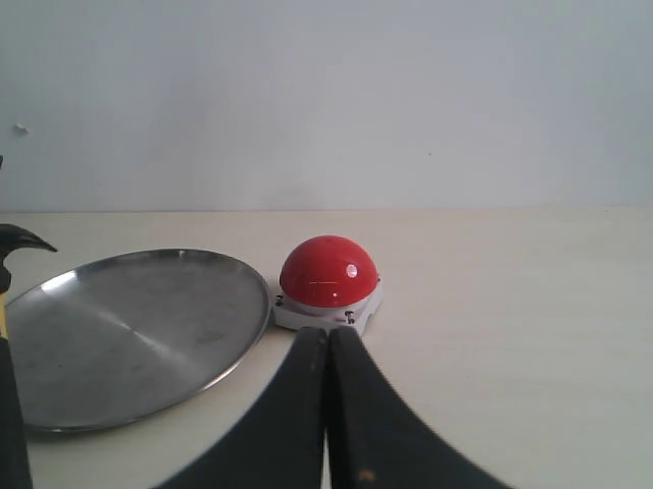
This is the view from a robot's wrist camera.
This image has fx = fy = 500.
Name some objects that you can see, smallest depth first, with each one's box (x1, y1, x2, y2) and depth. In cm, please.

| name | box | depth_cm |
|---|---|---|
| red button | [280, 235, 379, 308] | 45.1 |
| gray metal pan | [7, 250, 272, 432] | 47.2 |

